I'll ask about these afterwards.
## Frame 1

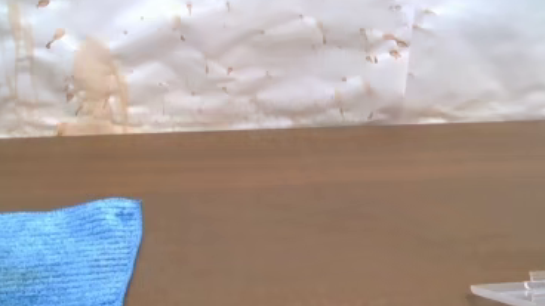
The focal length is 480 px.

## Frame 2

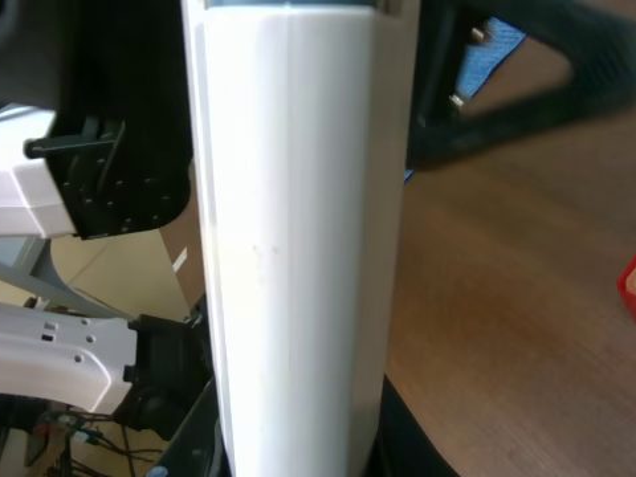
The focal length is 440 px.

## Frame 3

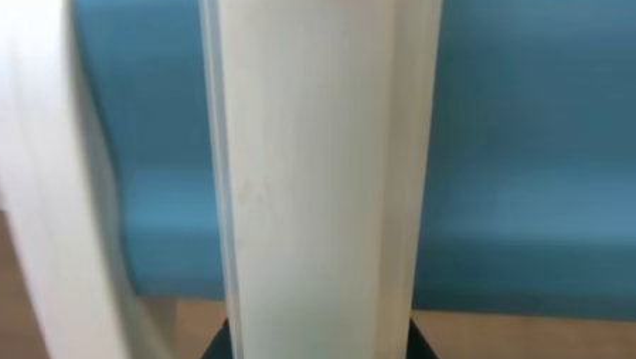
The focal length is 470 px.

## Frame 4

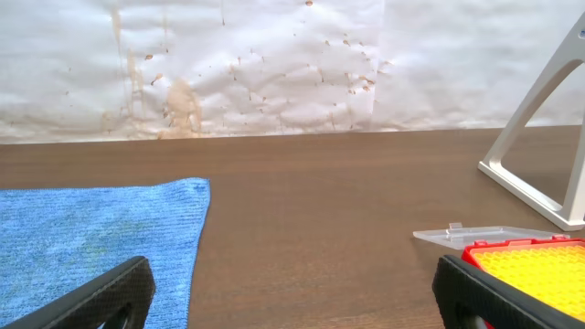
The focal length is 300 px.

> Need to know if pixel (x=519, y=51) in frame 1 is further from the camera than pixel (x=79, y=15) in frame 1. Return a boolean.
true
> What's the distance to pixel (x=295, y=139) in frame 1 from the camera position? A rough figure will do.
60cm
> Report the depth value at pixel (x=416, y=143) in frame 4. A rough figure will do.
60cm
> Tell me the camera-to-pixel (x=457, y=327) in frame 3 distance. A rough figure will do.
33cm
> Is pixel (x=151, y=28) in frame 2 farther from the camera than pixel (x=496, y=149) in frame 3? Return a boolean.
true
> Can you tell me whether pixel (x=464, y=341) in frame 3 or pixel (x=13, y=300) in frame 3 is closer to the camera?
pixel (x=464, y=341) in frame 3
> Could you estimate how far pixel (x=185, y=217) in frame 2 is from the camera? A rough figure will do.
81cm
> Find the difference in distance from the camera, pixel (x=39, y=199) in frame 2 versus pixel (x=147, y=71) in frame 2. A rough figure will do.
9cm
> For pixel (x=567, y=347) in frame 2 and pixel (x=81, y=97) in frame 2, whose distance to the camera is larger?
pixel (x=567, y=347) in frame 2
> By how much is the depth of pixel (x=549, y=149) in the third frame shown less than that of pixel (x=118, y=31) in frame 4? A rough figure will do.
44cm
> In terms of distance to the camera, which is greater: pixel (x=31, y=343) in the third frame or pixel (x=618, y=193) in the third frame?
pixel (x=31, y=343) in the third frame
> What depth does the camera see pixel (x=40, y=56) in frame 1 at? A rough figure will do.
57cm
